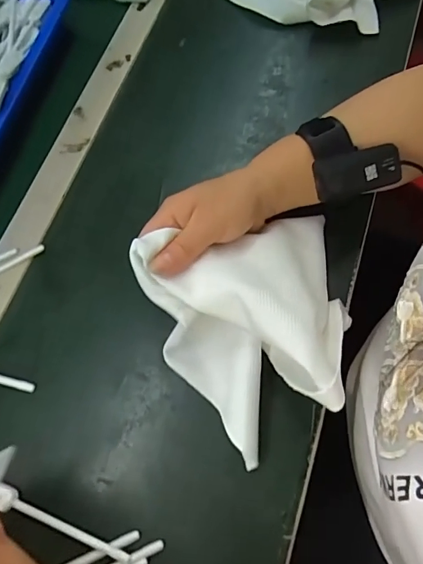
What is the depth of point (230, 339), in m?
0.299
